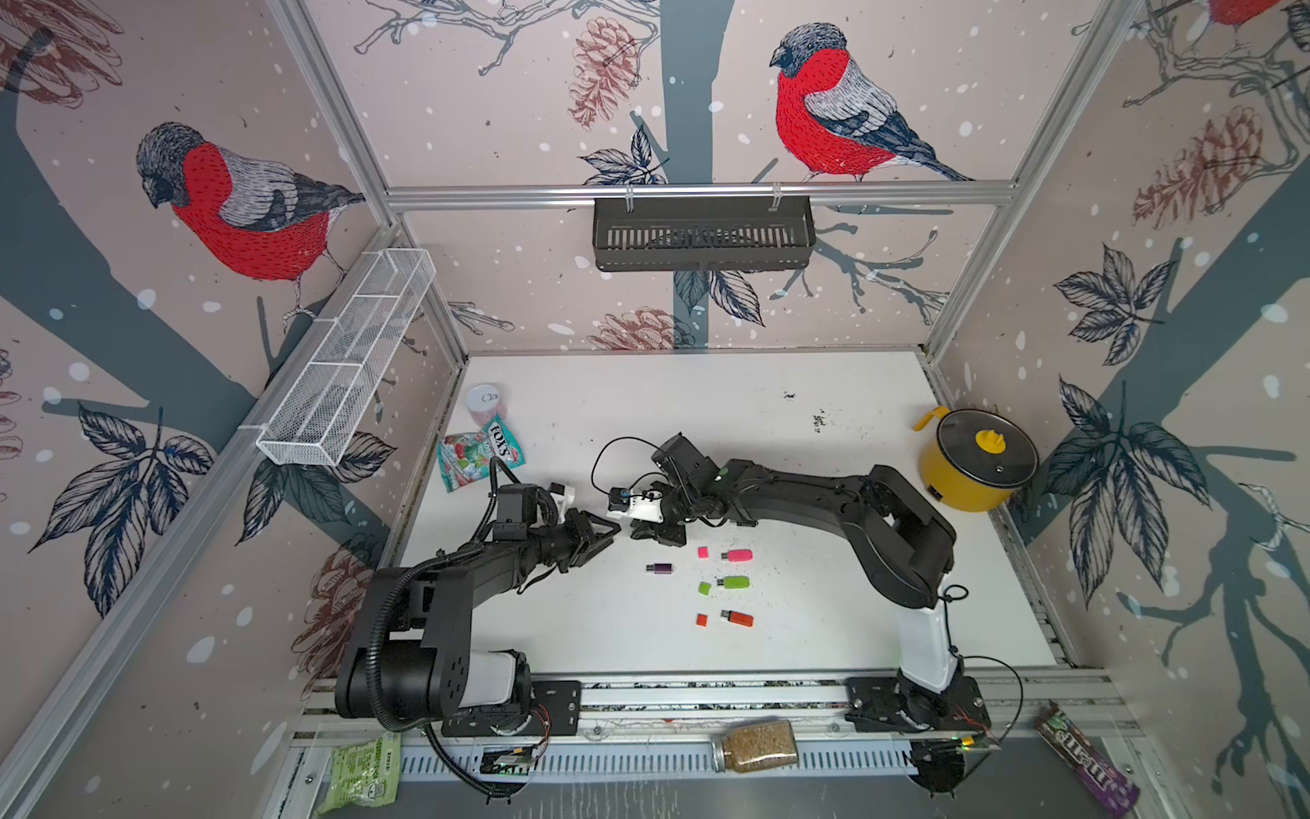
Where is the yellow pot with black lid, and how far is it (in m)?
(974, 460), 0.925 m
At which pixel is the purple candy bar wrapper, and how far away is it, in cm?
(1116, 795), 66.8 cm
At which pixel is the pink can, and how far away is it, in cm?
(485, 403), 107.5 cm
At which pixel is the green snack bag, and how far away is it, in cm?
(368, 773), 68.7 cm
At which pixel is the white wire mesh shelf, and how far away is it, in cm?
(344, 355), 80.0 cm
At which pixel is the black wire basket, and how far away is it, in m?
(683, 233), 1.081 m
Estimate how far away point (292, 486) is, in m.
0.744
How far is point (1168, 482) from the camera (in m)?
0.649
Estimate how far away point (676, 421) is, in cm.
109.7
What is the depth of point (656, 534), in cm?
77.7
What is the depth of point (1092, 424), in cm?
76.8
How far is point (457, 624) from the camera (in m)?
0.455
